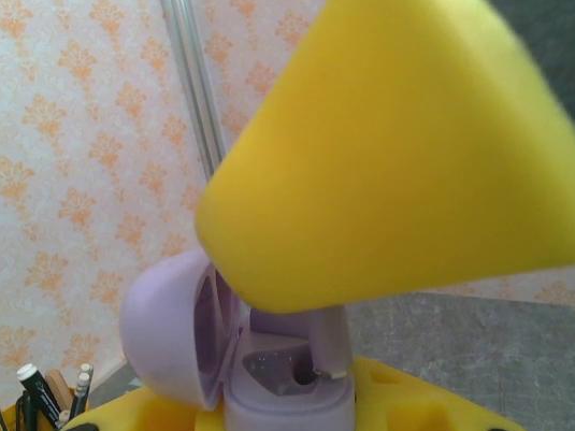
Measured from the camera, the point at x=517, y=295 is 61.9cm away.
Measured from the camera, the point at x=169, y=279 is 6.2cm away.
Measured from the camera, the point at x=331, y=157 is 4.1cm away.
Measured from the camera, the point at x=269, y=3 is 64.9cm away.
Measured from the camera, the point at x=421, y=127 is 3.6cm away.
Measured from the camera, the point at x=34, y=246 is 52.5cm away.
